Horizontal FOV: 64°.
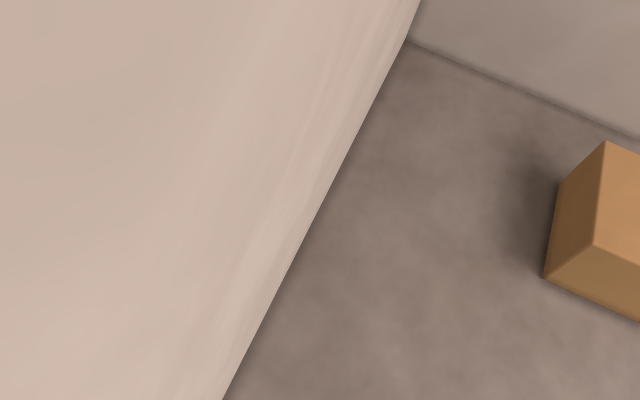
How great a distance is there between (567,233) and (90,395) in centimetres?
156.4

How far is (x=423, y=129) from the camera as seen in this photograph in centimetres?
187.7

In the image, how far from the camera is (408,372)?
140.3 cm

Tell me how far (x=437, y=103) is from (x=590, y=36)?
1.851ft

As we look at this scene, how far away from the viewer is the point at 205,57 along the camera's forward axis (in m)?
0.26

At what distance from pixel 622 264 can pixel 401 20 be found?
0.92 m

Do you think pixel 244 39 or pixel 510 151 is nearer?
pixel 244 39

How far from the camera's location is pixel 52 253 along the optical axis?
0.20 meters

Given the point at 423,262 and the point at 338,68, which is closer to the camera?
the point at 338,68

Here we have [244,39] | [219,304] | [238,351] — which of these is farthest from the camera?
[238,351]

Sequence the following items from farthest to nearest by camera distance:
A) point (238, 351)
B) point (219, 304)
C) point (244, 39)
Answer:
point (238, 351)
point (219, 304)
point (244, 39)

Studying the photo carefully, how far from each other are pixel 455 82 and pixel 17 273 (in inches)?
79.62

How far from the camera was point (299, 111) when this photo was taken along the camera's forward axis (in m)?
0.57

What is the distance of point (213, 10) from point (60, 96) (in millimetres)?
103

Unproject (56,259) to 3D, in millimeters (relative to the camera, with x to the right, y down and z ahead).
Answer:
(-105, 24, 206)

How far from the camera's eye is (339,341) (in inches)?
55.65

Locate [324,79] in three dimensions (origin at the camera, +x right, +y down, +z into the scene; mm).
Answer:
(6, -149, 637)

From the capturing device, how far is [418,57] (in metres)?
2.08

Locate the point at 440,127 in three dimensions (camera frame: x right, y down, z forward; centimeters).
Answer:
(44.3, -26.7, 189.7)

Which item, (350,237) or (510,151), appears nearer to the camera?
(350,237)

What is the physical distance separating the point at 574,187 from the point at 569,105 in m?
0.51

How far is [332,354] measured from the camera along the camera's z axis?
1.39 metres

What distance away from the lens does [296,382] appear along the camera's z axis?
1337 millimetres
